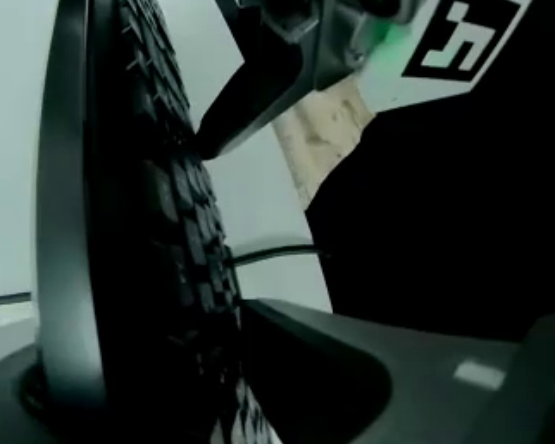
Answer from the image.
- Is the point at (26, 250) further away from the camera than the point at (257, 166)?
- no
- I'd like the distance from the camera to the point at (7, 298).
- about 4.3 in
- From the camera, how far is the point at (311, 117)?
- about 46.8 in
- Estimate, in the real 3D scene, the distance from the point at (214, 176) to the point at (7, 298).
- about 6.8 in
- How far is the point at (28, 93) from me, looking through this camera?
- about 5.3 in
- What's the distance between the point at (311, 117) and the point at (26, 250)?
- about 48.2 in
